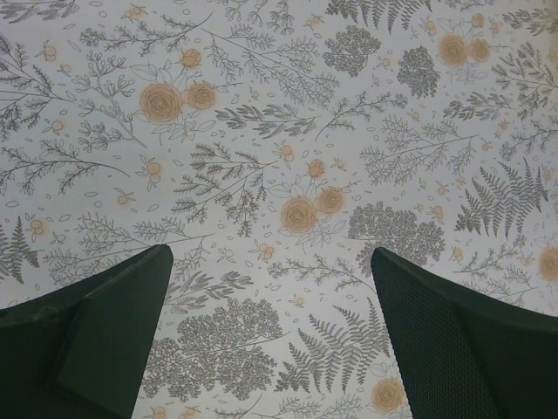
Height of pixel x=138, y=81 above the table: 0.0 cm
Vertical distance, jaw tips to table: 20.9 cm
